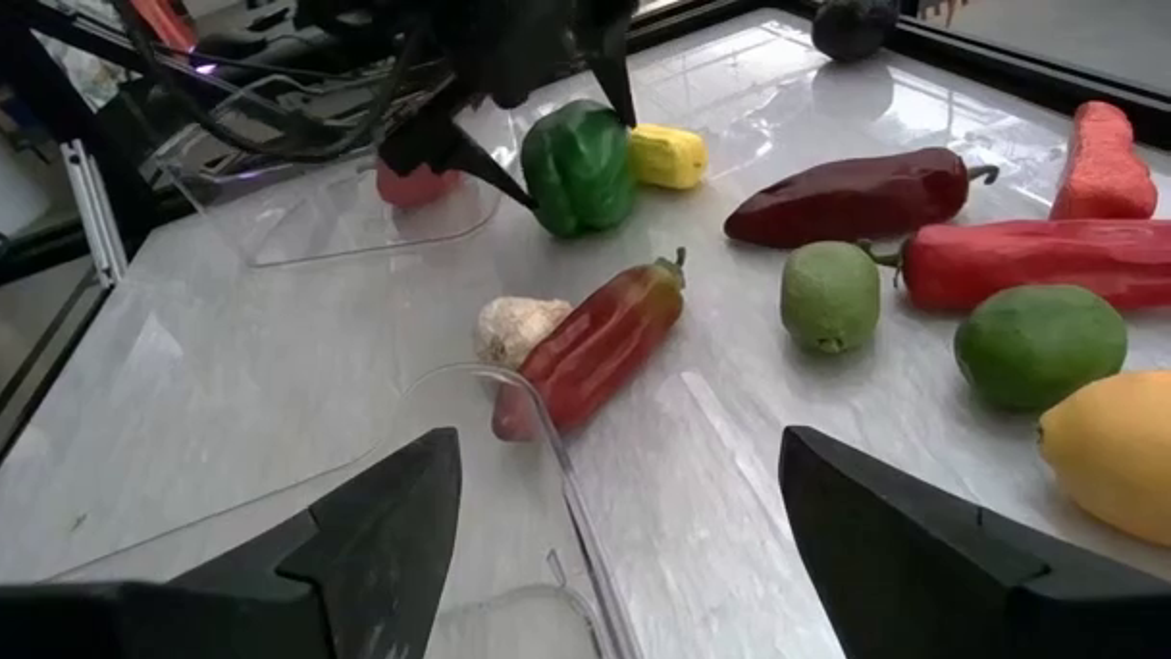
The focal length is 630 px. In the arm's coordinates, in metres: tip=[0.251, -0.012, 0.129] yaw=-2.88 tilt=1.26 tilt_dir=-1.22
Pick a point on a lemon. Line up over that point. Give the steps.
Lemon: at (1114, 453)
Where the gripper would land: below the picture
Gap right in the picture ≈ 0.137 m
Gap up in the picture ≈ 0.056 m
Picture right, in the arm's axes = (cos(yaw), sin(yaw)) = (cos(-2.88), sin(-2.88)) = (-0.966, -0.259)
Picture up, in the arm's axes = (-sin(yaw), cos(yaw)) = (0.259, -0.966)
Move = gap right × picture right + gap up × picture up = 0.137 × (-0.966, -0.259) + 0.056 × (0.259, -0.966) = (-0.118, -0.090) m
Target = tip + move = (0.251, -0.012) + (-0.118, -0.090) = (0.133, -0.102) m
Length of the move = √((-0.118)² + (-0.090)²) = 0.148 m
Lined up before moving (within 0.02 m)? 0.148 ≥ 0.02, so no
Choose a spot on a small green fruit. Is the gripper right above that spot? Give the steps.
Small green fruit: at (829, 295)
Where the gripper would land: below the picture
Gap right in the picture ≈ 0.084 m
Gap up in the picture ≈ 0.159 m
Picture right, in the arm's axes = (cos(yaw), sin(yaw)) = (cos(-2.88), sin(-2.88)) = (-0.966, -0.259)
Picture up, in the arm's axes = (-sin(yaw), cos(yaw)) = (0.259, -0.966)
Move = gap right × picture right + gap up × picture up = 0.084 × (-0.966, -0.259) + 0.159 × (0.259, -0.966) = (-0.040, -0.175) m
Target = tip + move = (0.251, -0.012) + (-0.040, -0.175) = (0.211, -0.187) m
Length of the move = √((-0.040)² + (-0.175)²) = 0.180 m
Lined up (within 0.02 m)? 0.180 ≥ 0.02, so no
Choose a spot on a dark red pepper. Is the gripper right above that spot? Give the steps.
Dark red pepper: at (844, 193)
Where the gripper would land: below the picture
Gap right in the picture ≈ 0.119 m
Gap up in the picture ≈ 0.244 m
Picture right, in the arm's axes = (cos(yaw), sin(yaw)) = (cos(-2.88), sin(-2.88)) = (-0.966, -0.259)
Picture up, in the arm's axes = (-sin(yaw), cos(yaw)) = (0.259, -0.966)
Move = gap right × picture right + gap up × picture up = 0.119 × (-0.966, -0.259) + 0.244 × (0.259, -0.966) = (-0.052, -0.267) m
Target = tip + move = (0.251, -0.012) + (-0.052, -0.267) = (0.199, -0.279) m
Length of the move = √((-0.052)² + (-0.267)²) = 0.272 m
Lined up (within 0.02 m)? 0.272 ≥ 0.02, so no
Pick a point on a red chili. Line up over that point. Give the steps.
Red chili: at (594, 347)
Where the gripper would land: below the picture
Gap right in the picture ≈ -0.024 m
Gap up in the picture ≈ 0.160 m
Picture right, in the arm's axes = (cos(yaw), sin(yaw)) = (cos(-2.88), sin(-2.88)) = (-0.966, -0.259)
Picture up, in the arm's axes = (-sin(yaw), cos(yaw)) = (0.259, -0.966)
Move = gap right × picture right + gap up × picture up = -0.024 × (-0.966, -0.259) + 0.160 × (0.259, -0.966) = (0.065, -0.148) m
Target = tip + move = (0.251, -0.012) + (0.065, -0.148) = (0.316, -0.160) m
Length of the move = √(0.065² + (-0.148)²) = 0.162 m
Lined up before moving (within 0.02 m)? 0.162 ≥ 0.02, so no
